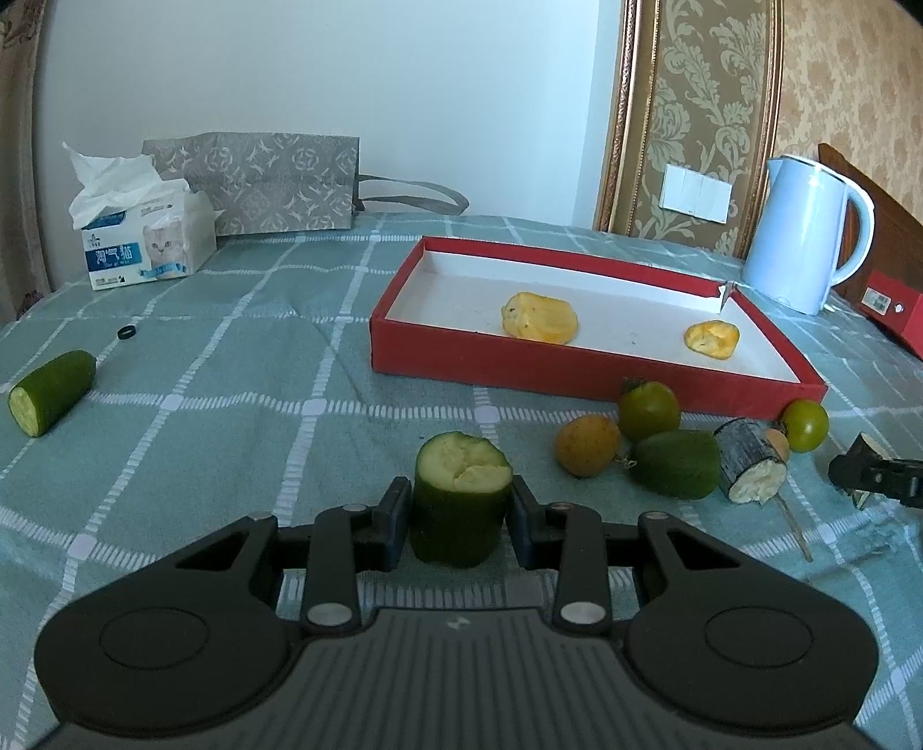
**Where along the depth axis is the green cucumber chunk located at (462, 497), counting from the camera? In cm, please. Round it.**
13cm

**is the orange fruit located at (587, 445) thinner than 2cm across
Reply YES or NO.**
NO

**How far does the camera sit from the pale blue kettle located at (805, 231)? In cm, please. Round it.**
46cm

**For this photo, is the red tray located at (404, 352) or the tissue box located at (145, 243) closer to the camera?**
The red tray

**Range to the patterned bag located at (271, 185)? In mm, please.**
445mm

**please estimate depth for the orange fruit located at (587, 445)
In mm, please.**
184mm

